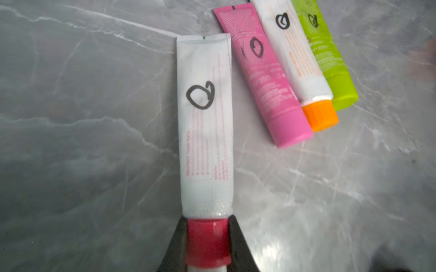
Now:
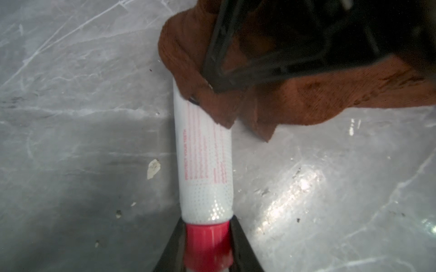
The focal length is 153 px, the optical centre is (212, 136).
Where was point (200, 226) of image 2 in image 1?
moved
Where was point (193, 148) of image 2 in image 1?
moved
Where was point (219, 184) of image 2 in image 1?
moved
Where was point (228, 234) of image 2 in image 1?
on the gripper
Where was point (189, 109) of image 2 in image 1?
moved
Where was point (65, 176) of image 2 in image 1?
out of view
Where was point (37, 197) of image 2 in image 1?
out of view
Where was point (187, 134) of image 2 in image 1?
moved
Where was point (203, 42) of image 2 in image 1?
moved
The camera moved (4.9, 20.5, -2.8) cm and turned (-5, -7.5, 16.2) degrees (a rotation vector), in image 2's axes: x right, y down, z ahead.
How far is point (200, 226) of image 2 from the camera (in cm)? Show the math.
Match in image 1: it moved, so can't triangulate
Estimated depth ≈ 7.8 cm
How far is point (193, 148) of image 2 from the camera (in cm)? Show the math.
Match in image 1: it moved, so can't triangulate
Estimated depth ≈ 8.7 cm
